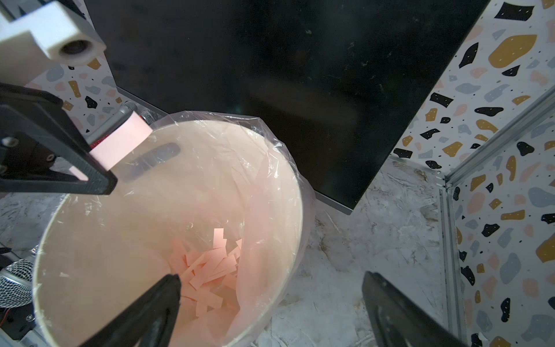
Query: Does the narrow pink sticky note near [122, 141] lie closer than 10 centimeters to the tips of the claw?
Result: No.
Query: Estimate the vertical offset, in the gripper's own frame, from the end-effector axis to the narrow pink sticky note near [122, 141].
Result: 3.7 centimeters up.
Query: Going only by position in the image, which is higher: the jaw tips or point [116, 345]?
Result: The jaw tips.
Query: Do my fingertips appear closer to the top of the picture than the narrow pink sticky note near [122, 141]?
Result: No.
